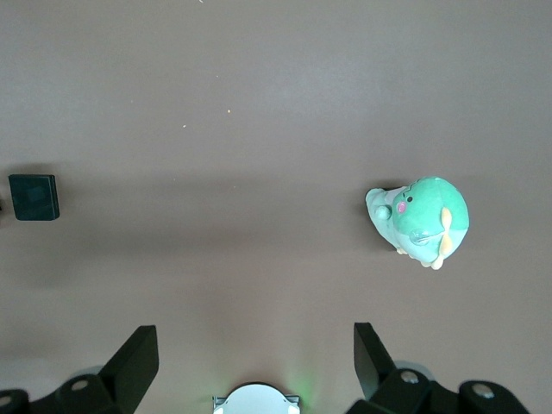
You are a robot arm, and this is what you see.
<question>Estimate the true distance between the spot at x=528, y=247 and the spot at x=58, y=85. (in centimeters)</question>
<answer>Around 91.5 cm</answer>
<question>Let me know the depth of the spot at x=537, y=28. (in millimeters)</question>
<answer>Around 550 mm</answer>
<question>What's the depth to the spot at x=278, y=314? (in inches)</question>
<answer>Around 26.6 in</answer>
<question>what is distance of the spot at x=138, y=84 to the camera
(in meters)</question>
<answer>Around 0.566 m</answer>
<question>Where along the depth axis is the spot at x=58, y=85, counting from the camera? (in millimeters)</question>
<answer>Around 566 mm</answer>
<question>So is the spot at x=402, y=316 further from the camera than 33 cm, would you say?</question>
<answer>Yes</answer>
